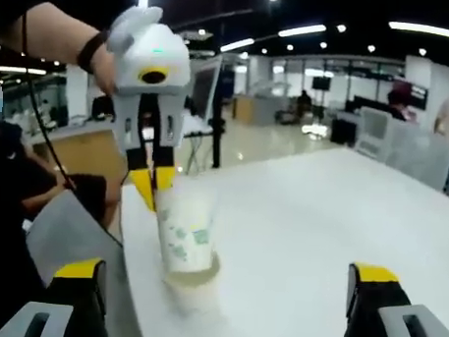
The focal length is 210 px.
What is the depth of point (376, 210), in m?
0.50
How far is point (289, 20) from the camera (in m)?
3.74
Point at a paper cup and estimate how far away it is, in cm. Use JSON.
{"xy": [185, 208], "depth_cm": 19.8}
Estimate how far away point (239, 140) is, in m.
4.22
